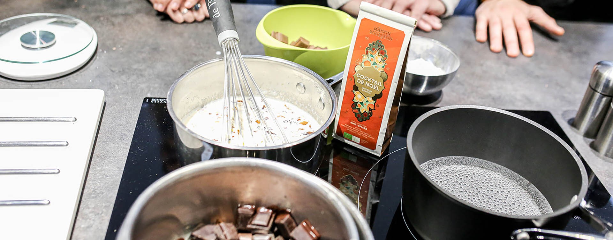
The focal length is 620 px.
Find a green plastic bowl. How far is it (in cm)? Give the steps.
Position in the image: (312, 31)
Edge pixels: (258, 25), (349, 44)
Apparent span = sqrt((349 - 258)^2 + (44 - 25)^2) = 93 px
True span: about 14.5 cm
Distance = focal length * true span / apparent span = 620 * 14.5 / 93 = 96.7 cm
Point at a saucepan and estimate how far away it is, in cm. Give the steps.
Position in the image: (272, 87)
Edge pixels: (168, 109), (335, 109)
Apparent span = 335 - 168 = 167 px
True span: about 21.1 cm
Distance = focal length * true span / apparent span = 620 * 21.1 / 167 = 78.3 cm
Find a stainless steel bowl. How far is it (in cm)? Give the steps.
Position in the image: (435, 58)
Edge pixels: (420, 95), (438, 41)
Apparent span = sqrt((438 - 420)^2 + (95 - 41)^2) = 57 px
True span: about 8.6 cm
Distance = focal length * true span / apparent span = 620 * 8.6 / 57 = 93.5 cm
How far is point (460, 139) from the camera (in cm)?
71.9
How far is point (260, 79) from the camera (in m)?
0.83
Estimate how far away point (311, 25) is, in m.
1.00
